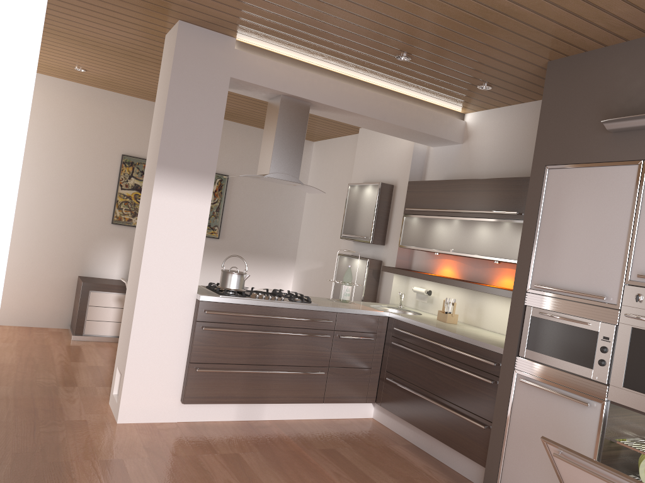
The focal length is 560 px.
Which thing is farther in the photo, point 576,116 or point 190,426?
point 190,426

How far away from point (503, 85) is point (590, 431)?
239cm

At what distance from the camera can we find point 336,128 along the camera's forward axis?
640cm

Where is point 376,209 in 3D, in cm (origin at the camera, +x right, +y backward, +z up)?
(53, -540, 31)

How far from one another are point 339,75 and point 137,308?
2.28 m

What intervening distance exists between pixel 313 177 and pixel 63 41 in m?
3.51

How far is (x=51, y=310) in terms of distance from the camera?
6.13 m

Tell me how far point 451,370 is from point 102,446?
228cm

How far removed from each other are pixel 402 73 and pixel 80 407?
10.8ft

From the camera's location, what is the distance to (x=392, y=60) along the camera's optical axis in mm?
3829

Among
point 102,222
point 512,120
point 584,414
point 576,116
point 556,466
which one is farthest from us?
point 102,222

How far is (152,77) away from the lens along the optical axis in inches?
209

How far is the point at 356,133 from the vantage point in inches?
256

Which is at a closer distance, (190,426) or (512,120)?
(190,426)

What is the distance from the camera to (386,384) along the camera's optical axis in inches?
176

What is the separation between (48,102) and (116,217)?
1.41 meters

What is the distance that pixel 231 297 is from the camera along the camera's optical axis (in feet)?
13.0

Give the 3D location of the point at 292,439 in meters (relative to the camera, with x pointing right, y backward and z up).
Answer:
(-0.21, -3.88, -1.38)

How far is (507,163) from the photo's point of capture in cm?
441

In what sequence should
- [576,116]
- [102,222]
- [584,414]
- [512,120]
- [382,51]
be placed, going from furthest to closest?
[102,222], [512,120], [382,51], [576,116], [584,414]

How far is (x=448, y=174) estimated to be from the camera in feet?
16.4

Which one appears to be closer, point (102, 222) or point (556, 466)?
point (556, 466)

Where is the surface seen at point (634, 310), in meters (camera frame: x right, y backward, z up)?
(1.53, -2.74, -0.34)
